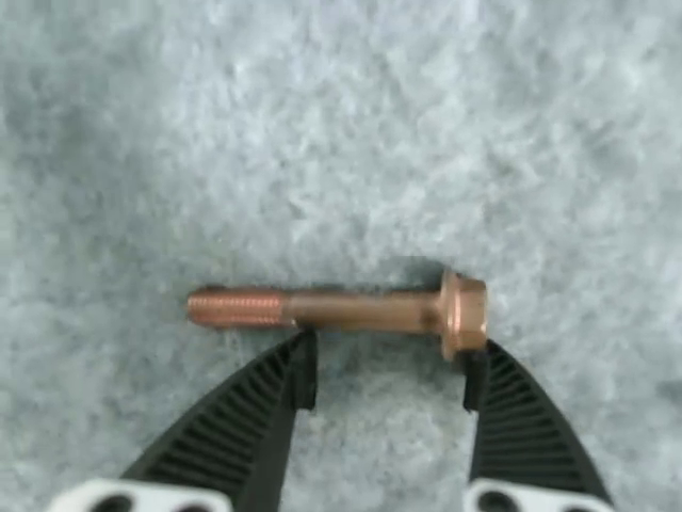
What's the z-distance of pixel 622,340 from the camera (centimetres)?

11.0 centimeters.

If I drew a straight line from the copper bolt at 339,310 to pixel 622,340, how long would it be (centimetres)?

6.5 centimeters.

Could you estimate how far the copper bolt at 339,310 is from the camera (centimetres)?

11.3 centimeters.

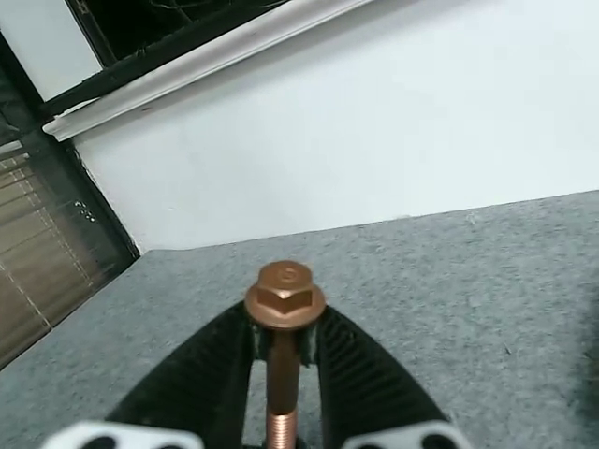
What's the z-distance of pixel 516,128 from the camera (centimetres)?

41.5 centimeters.

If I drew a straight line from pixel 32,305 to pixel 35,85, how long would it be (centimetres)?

35.6 centimeters.

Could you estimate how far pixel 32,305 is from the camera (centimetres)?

68.4 centimeters.

